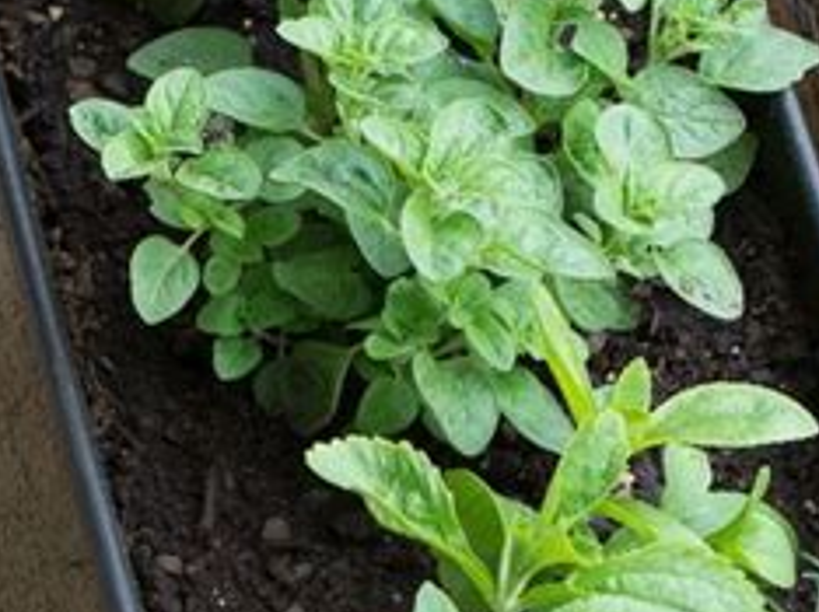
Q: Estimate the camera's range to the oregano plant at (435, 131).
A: I'd say 1029 mm.
